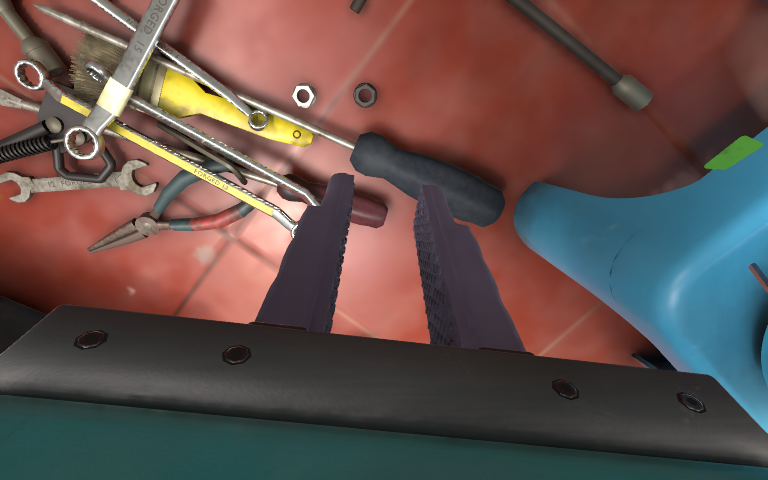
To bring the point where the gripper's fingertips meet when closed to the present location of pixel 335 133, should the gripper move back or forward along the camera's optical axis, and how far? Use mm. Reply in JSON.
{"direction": "forward", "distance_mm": 122}

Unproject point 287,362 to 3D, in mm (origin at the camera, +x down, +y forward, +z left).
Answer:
(21, 71, 17)

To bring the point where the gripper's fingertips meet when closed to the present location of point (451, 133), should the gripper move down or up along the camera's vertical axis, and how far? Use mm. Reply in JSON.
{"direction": "up", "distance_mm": 66}

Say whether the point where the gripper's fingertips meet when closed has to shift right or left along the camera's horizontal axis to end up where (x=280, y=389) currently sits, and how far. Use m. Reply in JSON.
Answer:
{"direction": "left", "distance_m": 0.017}

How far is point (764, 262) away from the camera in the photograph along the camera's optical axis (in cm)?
20.8

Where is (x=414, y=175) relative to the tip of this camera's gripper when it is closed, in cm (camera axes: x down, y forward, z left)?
(-2.9, 10.1, -2.2)

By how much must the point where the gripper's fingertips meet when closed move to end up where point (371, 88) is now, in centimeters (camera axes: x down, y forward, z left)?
(-9.4, 10.1, 1.0)

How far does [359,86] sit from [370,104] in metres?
0.017

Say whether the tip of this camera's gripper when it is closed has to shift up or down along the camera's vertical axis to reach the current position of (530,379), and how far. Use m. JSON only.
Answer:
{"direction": "down", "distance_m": 0.045}

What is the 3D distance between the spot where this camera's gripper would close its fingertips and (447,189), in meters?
0.114

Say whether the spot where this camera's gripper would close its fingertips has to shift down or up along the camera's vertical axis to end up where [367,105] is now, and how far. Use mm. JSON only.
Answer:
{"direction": "up", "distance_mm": 83}

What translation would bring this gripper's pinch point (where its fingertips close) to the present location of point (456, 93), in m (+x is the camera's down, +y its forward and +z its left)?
(-0.094, 0.112, -0.056)

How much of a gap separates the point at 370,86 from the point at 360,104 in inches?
0.64

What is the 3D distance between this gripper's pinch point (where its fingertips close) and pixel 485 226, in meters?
0.146

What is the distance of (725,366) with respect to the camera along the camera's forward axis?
0.231 meters

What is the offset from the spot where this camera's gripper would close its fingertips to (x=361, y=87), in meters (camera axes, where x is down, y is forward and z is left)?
(-0.095, 0.101, 0.017)

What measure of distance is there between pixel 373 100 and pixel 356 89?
0.049ft

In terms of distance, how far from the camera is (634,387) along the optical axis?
0.077m

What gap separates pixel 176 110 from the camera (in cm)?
30.7

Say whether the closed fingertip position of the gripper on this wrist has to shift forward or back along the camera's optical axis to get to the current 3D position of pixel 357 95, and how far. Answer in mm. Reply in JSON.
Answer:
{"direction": "forward", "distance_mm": 103}
